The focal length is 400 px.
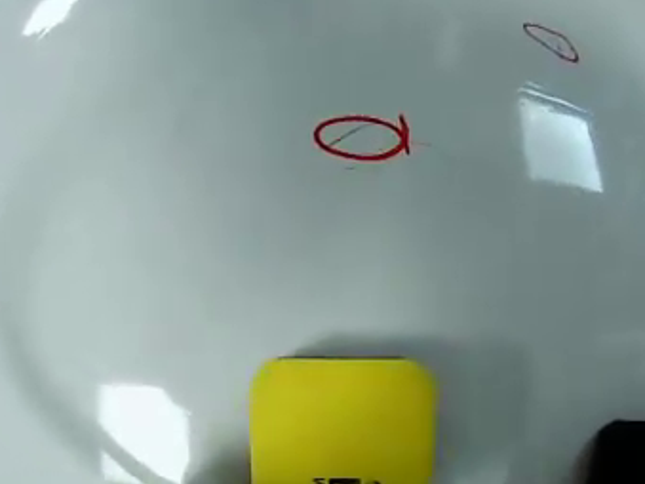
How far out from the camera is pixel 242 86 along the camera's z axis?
0.516ft

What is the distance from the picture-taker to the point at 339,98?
154 millimetres

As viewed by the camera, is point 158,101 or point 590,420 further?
point 158,101

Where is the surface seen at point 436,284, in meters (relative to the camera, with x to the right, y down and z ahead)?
(0.039, 0.014, 0.132)

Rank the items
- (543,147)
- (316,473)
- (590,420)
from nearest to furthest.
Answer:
(316,473) → (590,420) → (543,147)

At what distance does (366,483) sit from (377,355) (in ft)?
0.14

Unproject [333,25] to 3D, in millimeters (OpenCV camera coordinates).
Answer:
(4, -101, 167)

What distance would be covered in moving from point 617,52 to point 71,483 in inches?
13.58

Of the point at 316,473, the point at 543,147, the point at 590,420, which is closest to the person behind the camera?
the point at 316,473

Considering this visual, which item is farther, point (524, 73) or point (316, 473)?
point (524, 73)

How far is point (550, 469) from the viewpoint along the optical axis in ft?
0.36

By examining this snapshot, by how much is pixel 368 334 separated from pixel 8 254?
16.0cm

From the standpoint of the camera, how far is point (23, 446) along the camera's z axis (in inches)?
4.61

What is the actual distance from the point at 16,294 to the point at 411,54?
0.20 meters

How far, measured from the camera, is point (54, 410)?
0.12 m

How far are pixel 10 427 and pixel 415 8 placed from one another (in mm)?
264

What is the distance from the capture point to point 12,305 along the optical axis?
134 millimetres

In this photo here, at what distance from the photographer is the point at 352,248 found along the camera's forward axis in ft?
0.45

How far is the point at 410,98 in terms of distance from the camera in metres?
0.15

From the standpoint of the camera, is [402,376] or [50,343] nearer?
[402,376]

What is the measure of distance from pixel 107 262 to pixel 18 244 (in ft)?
0.18

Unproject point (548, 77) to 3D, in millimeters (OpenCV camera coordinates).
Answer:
(104, -85, 160)

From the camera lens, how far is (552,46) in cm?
16.6
